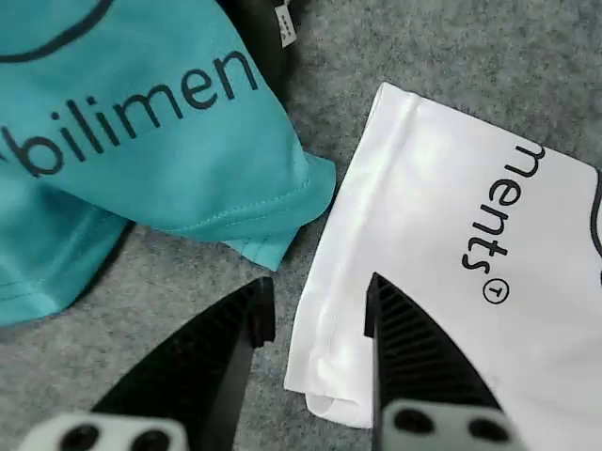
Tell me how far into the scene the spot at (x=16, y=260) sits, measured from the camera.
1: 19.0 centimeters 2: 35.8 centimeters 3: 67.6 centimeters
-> 1: 19.0 centimeters
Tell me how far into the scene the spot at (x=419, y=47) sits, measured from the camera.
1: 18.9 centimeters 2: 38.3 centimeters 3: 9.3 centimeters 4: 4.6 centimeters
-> 1: 18.9 centimeters
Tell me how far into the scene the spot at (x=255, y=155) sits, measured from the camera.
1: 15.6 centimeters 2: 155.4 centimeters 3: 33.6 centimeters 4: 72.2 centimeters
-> 1: 15.6 centimeters
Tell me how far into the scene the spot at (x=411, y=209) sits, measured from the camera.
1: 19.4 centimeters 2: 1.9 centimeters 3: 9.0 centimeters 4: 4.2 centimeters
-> 1: 19.4 centimeters
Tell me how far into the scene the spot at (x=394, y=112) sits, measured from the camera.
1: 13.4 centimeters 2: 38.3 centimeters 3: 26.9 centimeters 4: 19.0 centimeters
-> 4: 19.0 centimeters
